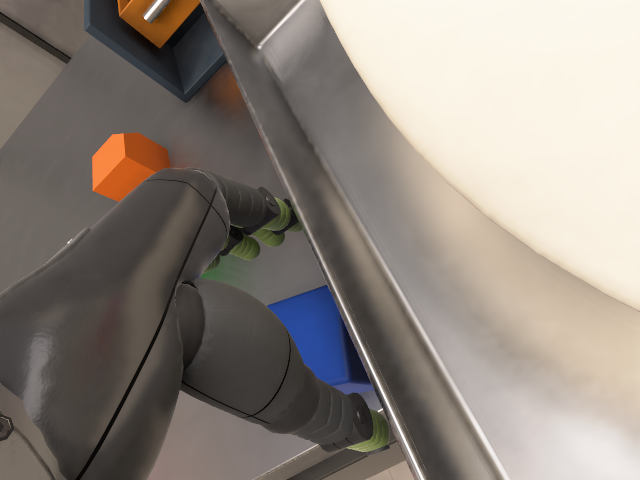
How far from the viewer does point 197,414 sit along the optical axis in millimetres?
293

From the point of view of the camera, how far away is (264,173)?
0.34m

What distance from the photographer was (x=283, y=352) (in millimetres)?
108

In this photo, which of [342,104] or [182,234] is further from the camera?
[342,104]

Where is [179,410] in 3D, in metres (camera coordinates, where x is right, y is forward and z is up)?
(-0.109, 0.305, -0.132)

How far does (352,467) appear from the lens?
28.3cm

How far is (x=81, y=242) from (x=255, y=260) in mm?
217

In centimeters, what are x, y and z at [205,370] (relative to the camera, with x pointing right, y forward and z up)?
(-2.7, 9.5, -3.1)

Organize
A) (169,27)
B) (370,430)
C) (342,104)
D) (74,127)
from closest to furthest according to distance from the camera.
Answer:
(370,430)
(342,104)
(169,27)
(74,127)

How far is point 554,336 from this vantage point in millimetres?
179

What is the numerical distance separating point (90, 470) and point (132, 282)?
3.5cm

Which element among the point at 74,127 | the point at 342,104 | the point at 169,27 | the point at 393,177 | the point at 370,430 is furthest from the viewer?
the point at 74,127

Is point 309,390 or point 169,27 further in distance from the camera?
point 169,27

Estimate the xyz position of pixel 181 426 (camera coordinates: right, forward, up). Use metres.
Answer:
(-0.105, 0.299, -0.141)

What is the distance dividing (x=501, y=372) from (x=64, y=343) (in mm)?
181

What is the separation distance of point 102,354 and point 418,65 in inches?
5.06

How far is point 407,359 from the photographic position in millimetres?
177

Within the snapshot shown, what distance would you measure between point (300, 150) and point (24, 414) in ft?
0.76

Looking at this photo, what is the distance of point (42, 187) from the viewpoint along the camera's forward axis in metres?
0.67

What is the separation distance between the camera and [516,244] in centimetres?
20.2

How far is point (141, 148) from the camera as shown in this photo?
41.5 centimetres

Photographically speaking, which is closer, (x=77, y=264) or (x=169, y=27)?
(x=77, y=264)

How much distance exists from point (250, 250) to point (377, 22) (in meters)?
0.13
